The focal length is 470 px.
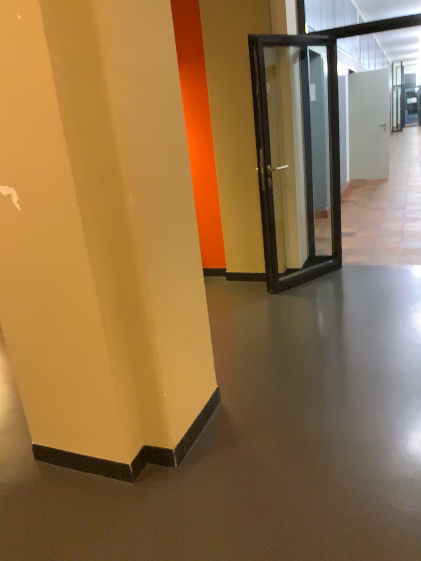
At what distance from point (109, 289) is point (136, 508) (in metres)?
0.88

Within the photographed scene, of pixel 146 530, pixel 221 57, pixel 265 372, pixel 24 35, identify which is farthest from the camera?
pixel 221 57

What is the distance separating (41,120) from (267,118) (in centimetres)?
261

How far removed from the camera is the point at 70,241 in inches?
68.2

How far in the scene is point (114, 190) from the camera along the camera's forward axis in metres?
1.76

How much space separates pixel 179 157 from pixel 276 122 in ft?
6.91

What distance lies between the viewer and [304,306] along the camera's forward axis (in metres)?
3.66

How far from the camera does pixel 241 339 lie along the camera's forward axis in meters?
3.23

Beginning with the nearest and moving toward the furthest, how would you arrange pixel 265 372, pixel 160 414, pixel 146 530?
pixel 146 530 → pixel 160 414 → pixel 265 372

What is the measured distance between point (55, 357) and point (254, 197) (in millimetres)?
2589

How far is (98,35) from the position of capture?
1572 millimetres

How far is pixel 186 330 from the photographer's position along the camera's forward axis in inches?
86.4

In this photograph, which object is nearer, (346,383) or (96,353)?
(96,353)

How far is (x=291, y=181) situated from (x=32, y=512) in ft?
10.6

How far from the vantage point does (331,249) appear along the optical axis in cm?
442

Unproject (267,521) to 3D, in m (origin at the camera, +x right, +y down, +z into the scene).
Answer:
(0.21, 0.92, 1.74)

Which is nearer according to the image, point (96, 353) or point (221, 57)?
point (96, 353)

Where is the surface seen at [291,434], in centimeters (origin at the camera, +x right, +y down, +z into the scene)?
(39, 75, 221)

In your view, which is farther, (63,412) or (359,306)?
(359,306)

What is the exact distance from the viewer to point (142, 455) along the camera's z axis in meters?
2.12

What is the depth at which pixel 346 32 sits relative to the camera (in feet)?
12.7

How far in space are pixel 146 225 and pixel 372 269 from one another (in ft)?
10.0

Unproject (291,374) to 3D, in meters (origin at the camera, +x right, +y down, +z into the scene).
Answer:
(0.47, 0.58, 2.72)
